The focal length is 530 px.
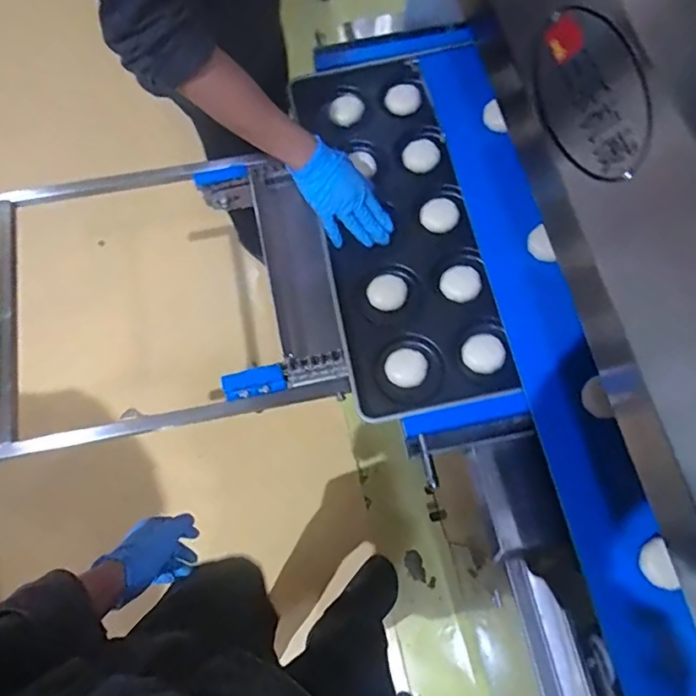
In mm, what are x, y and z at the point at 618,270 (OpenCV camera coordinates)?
(253, -72, 491)

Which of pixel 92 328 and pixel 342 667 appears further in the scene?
pixel 92 328

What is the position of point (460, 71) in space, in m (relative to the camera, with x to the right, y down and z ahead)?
(0.171, -0.420, 0.799)

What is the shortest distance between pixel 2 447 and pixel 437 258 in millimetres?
675

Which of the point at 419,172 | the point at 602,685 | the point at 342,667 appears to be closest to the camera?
the point at 602,685

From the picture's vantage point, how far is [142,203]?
1.595m

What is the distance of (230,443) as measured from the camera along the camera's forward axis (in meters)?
1.336

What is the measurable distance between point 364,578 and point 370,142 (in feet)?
3.273

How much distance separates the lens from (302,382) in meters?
0.783

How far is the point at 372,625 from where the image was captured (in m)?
1.254

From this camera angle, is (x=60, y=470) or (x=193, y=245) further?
(x=193, y=245)

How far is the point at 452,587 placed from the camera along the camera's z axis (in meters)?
1.258

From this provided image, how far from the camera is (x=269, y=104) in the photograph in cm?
64.8

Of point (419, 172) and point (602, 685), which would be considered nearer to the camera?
point (602, 685)

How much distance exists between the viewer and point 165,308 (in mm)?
1712

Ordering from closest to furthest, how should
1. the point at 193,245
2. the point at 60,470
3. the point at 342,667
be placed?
the point at 342,667 < the point at 60,470 < the point at 193,245

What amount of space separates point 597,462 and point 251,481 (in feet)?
2.970

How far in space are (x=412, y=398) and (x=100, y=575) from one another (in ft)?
1.403

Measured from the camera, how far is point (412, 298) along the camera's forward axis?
0.780 metres

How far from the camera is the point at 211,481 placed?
4.336ft

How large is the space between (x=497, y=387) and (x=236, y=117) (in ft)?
1.589

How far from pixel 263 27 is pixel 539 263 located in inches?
23.37

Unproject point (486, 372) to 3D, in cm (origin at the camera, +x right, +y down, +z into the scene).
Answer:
(19.1, 3.3, 72.8)
